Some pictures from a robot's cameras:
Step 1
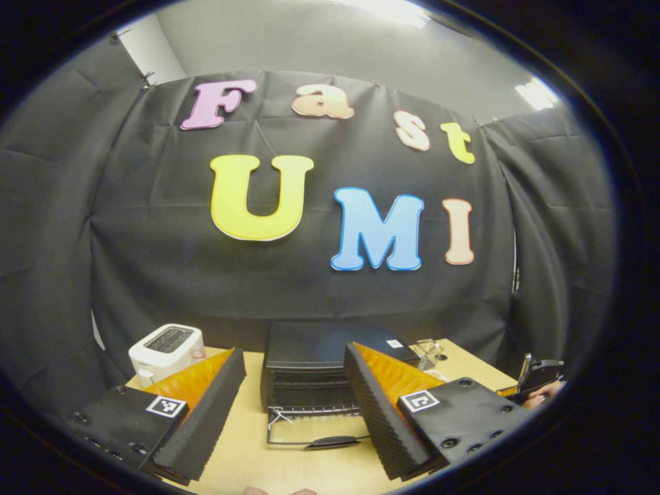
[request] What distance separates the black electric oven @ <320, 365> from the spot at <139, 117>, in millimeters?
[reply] Around 1216 millimetres
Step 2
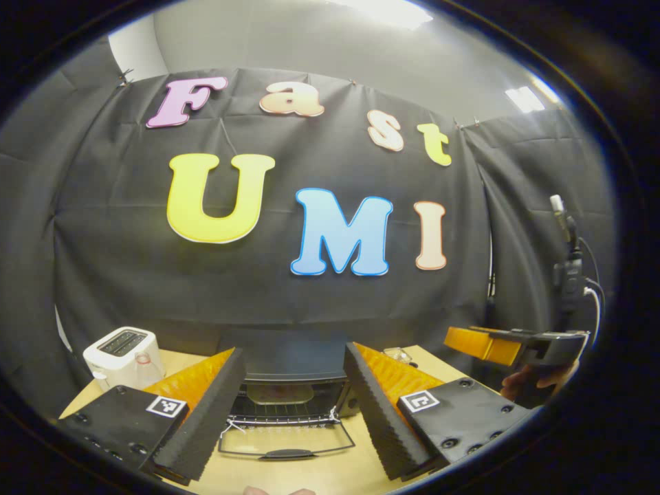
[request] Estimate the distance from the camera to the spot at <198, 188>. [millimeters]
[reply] Around 582 millimetres
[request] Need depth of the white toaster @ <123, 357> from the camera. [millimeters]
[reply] Around 256 millimetres
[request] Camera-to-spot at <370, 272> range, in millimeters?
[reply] Around 772 millimetres
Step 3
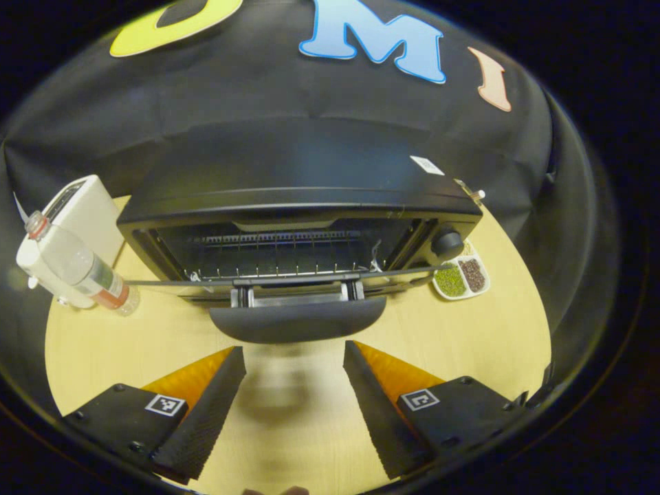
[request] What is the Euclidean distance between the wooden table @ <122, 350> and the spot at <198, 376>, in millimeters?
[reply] Around 238 millimetres
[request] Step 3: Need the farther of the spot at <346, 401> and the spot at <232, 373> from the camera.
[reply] The spot at <346, 401>
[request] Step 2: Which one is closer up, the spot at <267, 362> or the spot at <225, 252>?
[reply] The spot at <267, 362>
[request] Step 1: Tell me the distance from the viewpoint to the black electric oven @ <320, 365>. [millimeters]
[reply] Around 375 millimetres
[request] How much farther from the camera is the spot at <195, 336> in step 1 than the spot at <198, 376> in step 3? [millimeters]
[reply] 377 millimetres
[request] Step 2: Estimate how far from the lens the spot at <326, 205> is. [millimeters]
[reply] Around 709 millimetres
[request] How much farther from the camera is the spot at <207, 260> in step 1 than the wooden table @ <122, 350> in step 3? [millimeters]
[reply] 471 millimetres
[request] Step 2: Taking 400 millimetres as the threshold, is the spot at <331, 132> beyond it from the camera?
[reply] Yes
